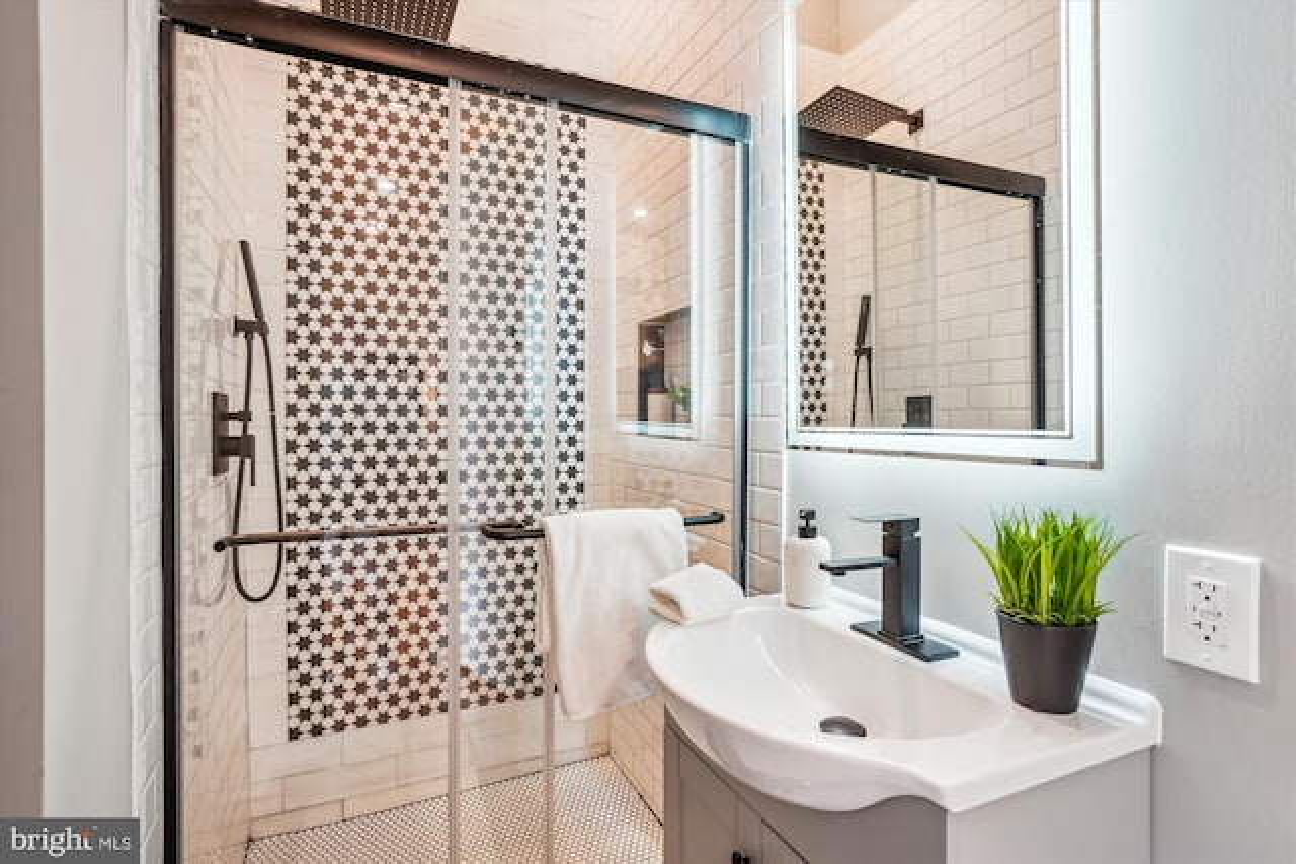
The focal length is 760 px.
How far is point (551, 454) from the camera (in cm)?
140.2
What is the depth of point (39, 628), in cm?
82.0
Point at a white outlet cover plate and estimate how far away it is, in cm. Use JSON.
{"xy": [1236, 603], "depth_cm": 74.7}
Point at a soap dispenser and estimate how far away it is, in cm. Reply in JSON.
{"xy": [806, 565], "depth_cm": 116.0}
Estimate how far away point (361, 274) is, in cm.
152.0
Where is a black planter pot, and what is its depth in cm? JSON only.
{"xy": [1045, 664], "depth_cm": 80.3}
